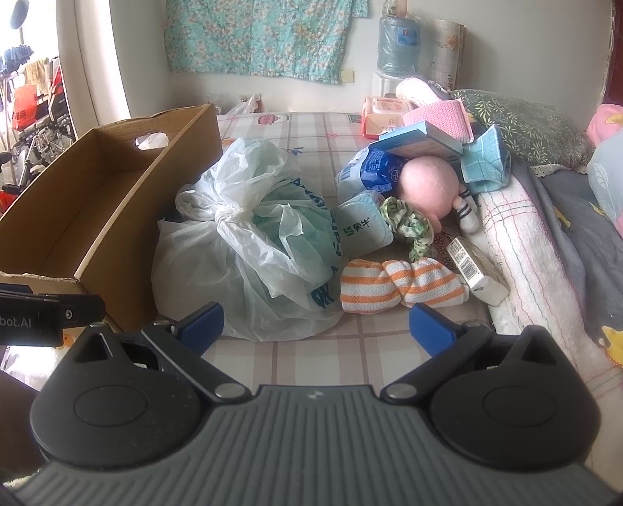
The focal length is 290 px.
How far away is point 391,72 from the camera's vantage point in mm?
1541

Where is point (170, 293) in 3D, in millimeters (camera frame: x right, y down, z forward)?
(-132, 50, 236)

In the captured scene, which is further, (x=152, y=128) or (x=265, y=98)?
(x=265, y=98)

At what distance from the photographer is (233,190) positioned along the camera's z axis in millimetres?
252

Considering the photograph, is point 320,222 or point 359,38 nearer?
point 320,222

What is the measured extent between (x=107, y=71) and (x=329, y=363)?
1.856 meters

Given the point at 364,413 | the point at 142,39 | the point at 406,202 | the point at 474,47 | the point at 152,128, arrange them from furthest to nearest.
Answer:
1. the point at 474,47
2. the point at 142,39
3. the point at 152,128
4. the point at 406,202
5. the point at 364,413

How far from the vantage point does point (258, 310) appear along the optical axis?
0.805 ft

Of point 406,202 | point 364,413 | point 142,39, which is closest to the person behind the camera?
point 364,413

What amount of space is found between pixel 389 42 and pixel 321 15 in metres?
0.487

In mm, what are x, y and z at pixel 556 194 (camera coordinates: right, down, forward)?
(425, -76, 386)

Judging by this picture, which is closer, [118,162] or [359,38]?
[118,162]

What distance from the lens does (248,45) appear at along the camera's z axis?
160.8 cm

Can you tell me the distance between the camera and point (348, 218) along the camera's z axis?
31.2 centimetres

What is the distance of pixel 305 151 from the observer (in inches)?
21.10

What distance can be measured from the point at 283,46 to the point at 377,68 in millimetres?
640

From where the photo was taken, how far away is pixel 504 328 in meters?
0.249

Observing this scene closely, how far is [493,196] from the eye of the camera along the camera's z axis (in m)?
0.341

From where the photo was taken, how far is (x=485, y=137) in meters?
0.361

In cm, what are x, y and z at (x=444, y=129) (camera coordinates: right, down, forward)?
(19.5, -16.7, 39.5)

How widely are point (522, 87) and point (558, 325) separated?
230.0cm

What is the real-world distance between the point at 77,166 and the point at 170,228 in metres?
0.372

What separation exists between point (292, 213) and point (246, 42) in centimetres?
190.3
